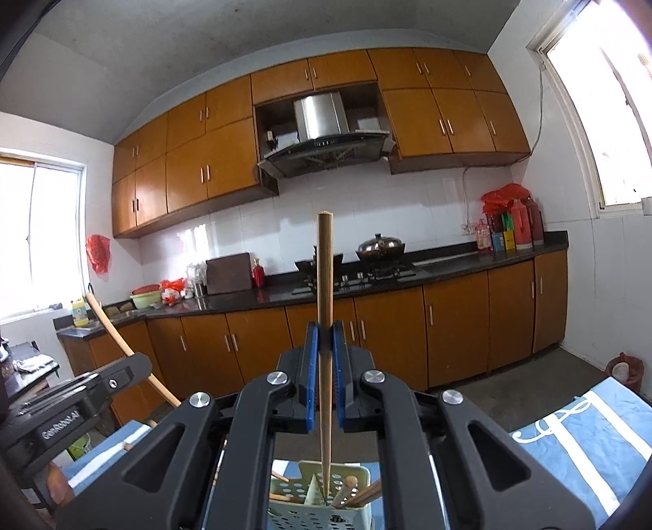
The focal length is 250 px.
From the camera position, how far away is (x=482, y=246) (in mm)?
1661

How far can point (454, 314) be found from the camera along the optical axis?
1262 mm

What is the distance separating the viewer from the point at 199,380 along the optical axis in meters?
1.49

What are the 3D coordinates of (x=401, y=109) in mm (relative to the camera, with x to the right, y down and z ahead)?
(508, -1039, 1399)

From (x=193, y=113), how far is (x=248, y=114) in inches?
21.12

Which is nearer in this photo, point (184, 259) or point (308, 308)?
point (308, 308)

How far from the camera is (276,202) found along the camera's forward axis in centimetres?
191.6

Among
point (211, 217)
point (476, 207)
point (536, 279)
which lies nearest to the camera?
point (536, 279)

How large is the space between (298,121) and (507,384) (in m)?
2.23

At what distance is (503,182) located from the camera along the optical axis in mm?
1671

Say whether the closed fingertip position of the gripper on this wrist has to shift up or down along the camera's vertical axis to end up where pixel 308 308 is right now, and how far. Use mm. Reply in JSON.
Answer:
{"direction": "down", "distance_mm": 197}

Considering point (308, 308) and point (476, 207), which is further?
point (476, 207)

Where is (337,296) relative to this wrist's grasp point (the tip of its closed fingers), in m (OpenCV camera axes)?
(0.062, 0.131, 1.199)

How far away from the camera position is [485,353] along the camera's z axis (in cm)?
125.6

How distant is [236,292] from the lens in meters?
1.84

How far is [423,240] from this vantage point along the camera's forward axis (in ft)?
5.90

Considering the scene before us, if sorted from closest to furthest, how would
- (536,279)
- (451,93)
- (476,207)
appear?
(536,279), (451,93), (476,207)

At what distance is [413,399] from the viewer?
64 millimetres

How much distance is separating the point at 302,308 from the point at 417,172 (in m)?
1.34

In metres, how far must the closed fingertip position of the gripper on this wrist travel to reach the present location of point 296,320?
1.27

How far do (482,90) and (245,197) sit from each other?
2041 millimetres

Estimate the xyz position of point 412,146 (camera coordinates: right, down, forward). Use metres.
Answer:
(0.554, -0.751, 1.414)

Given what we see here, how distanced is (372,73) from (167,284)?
2397mm

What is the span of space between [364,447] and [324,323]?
1291 millimetres

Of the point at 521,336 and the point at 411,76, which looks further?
the point at 411,76

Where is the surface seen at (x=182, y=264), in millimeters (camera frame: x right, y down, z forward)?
(-1323, -5, 2060)

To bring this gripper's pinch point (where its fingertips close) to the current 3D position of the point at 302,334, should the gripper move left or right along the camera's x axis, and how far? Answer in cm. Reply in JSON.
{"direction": "left", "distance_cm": 13.0}
